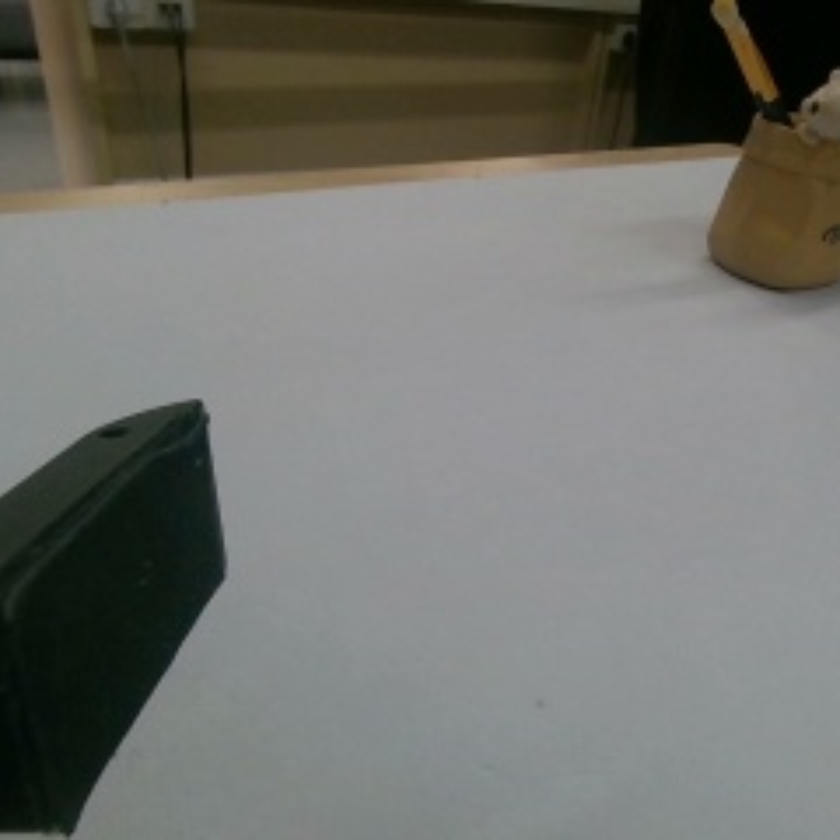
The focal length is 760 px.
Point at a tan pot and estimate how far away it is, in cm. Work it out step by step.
Location: (799, 204)
Edge pixels: (768, 284), (818, 146)
Size in the image = √((818 − 768)² + (284 − 146)²) = 147 px
True size ≈ 7.0 cm
Depth = focal length × true size ÷ size in the image = 760 × 7.0 ÷ 147 = 36.2 cm
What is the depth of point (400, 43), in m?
1.636
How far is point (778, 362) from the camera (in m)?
0.332
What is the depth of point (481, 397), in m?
0.276
